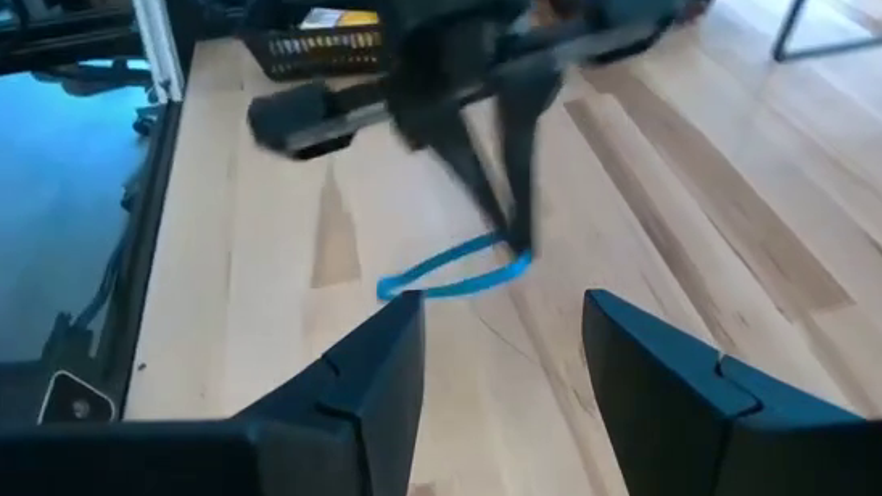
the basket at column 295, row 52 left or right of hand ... left
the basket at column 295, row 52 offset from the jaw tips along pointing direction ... 0.381 m
